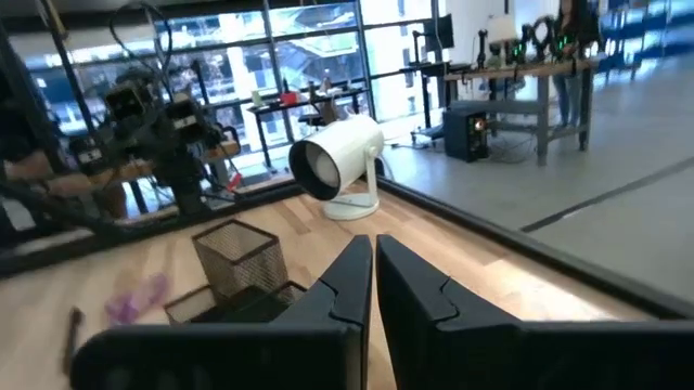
Aiming the tool tip at the organizer at column 240, row 270 without moving forward requires 11.0 centimeters to the left and 12.8 centimeters down.
